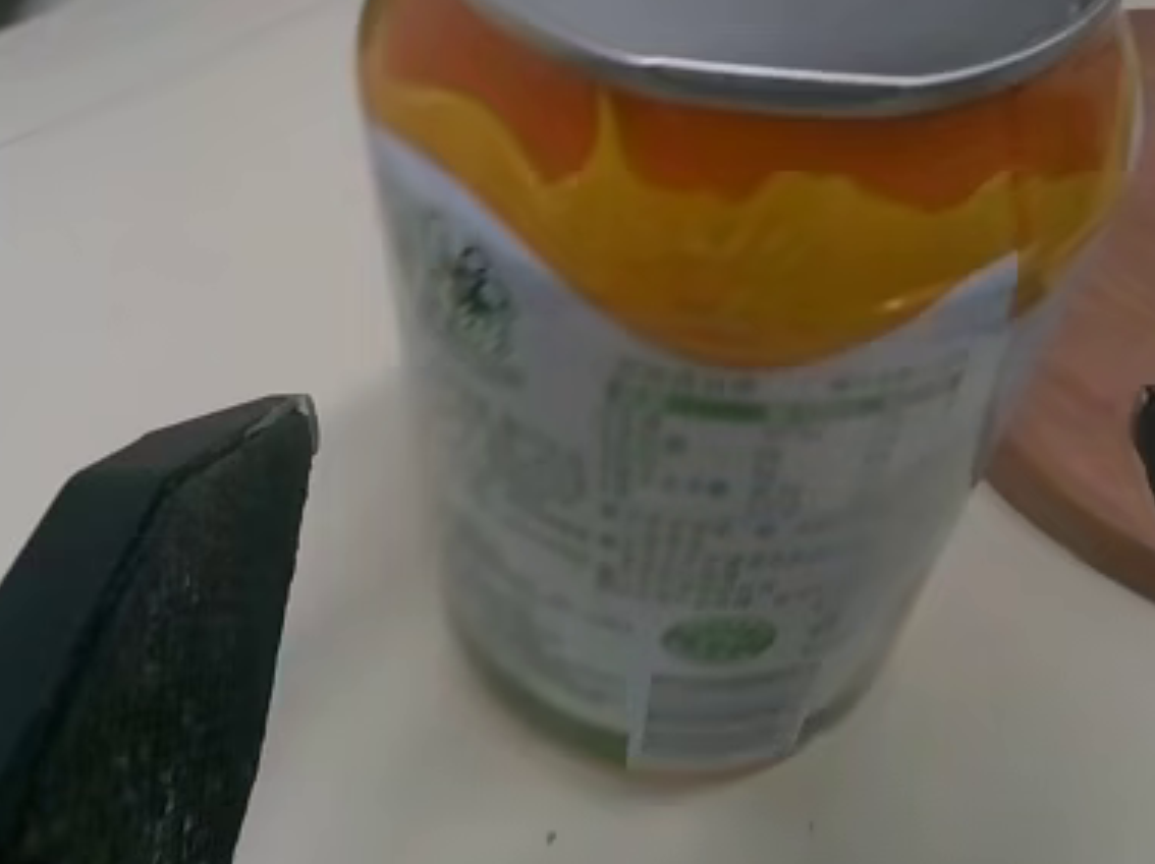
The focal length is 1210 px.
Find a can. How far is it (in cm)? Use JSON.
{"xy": [753, 96], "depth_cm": 8.1}
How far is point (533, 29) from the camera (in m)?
0.08
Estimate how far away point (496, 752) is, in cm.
16.1
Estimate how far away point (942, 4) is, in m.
0.09
